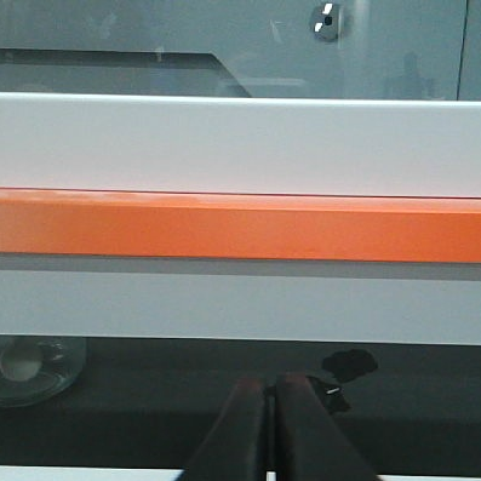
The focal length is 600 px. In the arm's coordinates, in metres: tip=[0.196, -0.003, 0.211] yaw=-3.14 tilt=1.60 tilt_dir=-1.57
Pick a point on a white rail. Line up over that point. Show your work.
White rail: at (267, 304)
Where the gripper would land: below the image
Gap right in the image: about 0.002 m
Gap up in the image: about 0.119 m
Image right, in the arm's axes = (cos(yaw), sin(yaw)) = (cos(-3.14), sin(-3.14)) = (-1.000, -0.002)
Image up, in the arm's axes = (-sin(yaw), cos(yaw)) = (0.002, -1.000)
Move = gap right * image right + gap up * image up = 0.002 * (-1.000, -0.002) + 0.119 * (0.002, -1.000) = (-0.002, -0.119) m
New position = tip + move = (0.196, -0.003) + (-0.002, -0.119) = (0.194, -0.122) m
Distance to move = sqrt((-0.002)^2 + (-0.119)^2) = 0.119 m
Lined up to begin with (within 0.02 m)? 0.119 >= 0.02, so no
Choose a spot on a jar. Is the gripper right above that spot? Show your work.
Jar: at (13, 370)
Where the gripper would land: below the image
Gap right in the image: about -0.164 m
Gap up in the image: about 0.253 m
Image right, in the arm's axes = (cos(yaw), sin(yaw)) = (cos(-3.14), sin(-3.14)) = (-1.000, -0.002)
Image up, in the arm's axes = (-sin(yaw), cos(yaw)) = (0.002, -1.000)
Move = gap right * image right + gap up * image up = -0.164 * (-1.000, -0.002) + 0.253 * (0.002, -1.000) = (0.165, -0.253) m
New position = tip + move = (0.196, -0.003) + (0.165, -0.253) = (0.361, -0.256) m
Distance to move = sqrt(0.165^2 + (-0.253)^2) = 0.302 m
Lined up (within 0.02 m)? 0.302 >= 0.02, so no
